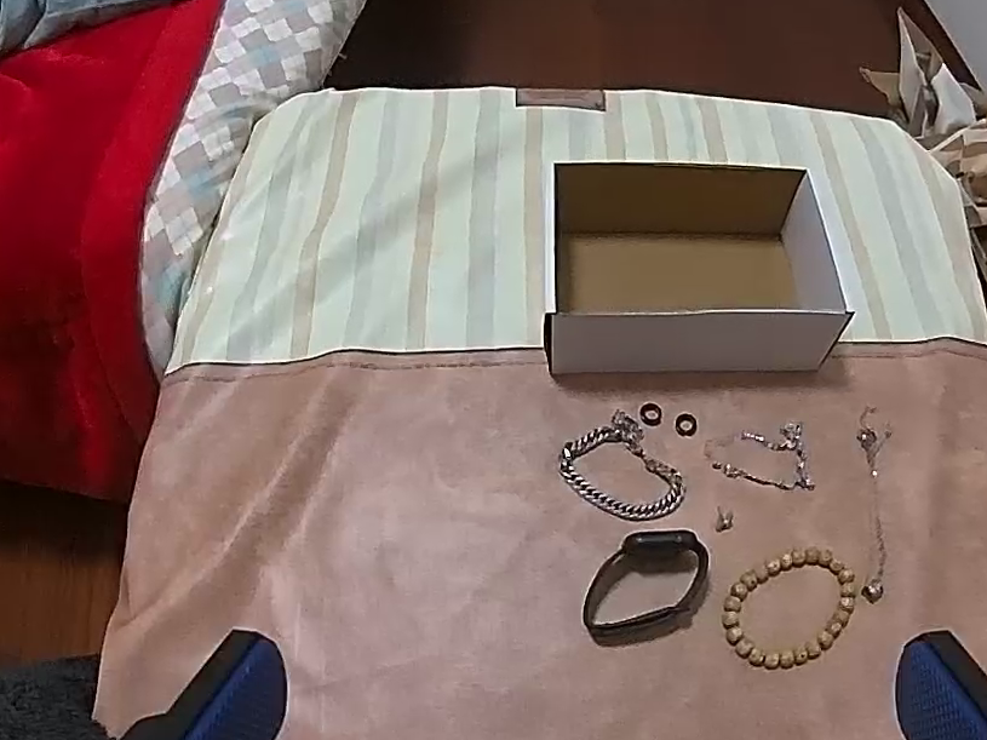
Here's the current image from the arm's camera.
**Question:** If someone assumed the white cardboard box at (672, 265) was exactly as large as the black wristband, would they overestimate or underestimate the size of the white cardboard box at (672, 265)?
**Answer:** Underestimate.

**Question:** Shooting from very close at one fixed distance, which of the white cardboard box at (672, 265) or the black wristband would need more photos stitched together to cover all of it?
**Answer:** The white cardboard box.

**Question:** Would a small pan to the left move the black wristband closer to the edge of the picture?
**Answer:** Yes.

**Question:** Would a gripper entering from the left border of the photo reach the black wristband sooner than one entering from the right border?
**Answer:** No.

